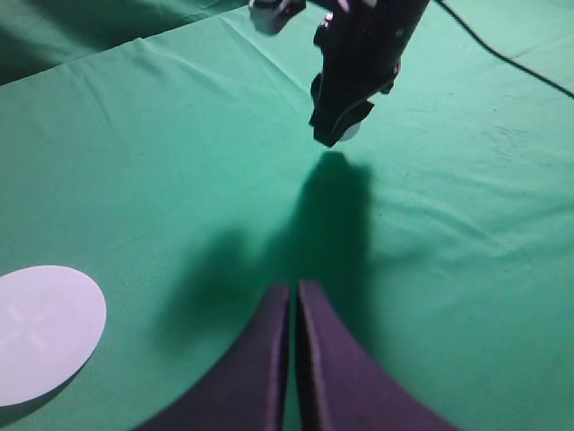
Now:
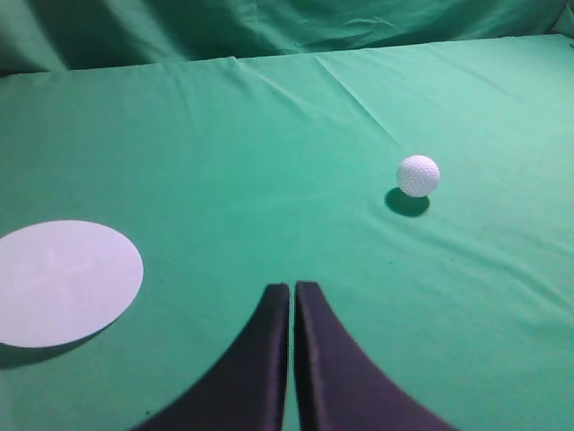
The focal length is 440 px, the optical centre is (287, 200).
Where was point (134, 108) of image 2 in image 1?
[52, 124]
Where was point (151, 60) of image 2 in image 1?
[54, 63]
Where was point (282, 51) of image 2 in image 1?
[189, 19]
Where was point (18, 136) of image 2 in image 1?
out of view
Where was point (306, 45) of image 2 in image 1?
[211, 6]
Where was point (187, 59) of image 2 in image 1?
[93, 52]
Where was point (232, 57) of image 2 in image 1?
[139, 39]
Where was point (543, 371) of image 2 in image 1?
[465, 301]
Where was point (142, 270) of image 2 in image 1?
[103, 299]
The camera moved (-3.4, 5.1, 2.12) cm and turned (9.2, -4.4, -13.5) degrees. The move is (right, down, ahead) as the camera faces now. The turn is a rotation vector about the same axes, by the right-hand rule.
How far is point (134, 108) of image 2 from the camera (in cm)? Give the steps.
Match in image 1: (52, 124)
Lens distortion: small
Corrected for the turn = (52, 124) rotated by (-9.2, 4.4, 13.5) degrees = (113, 151)
Shift in y = 151 − 108 = 43 px
Pixels from centre = 151 − 200 = -49 px
Depth = (focal length × move down − pixels from centre × move ahead) ÷ shift = (440 × 5.1 − (-49) × 2.12) ÷ 43 = (2244 − (-103.88)) ÷ 43 = 2347.88 ÷ 43 = 54.6 cm
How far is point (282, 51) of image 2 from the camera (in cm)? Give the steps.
Match in image 1: (189, 19)
Lens distortion: small
Corrected for the turn = (189, 19) rotated by (-9.2, 4.4, 13.5) degrees = (262, 85)
Shift in y = 85 − 51 = 34 px
Pixels from centre = 85 − 200 = -115 px
Depth = (focal length × move down − pixels from centre × move ahead) ÷ shift = (440 × 5.1 − (-115) × 2.12) ÷ 34 = (2244 − (-243.8)) ÷ 34 = 2487.8 ÷ 34 = 73.2 cm
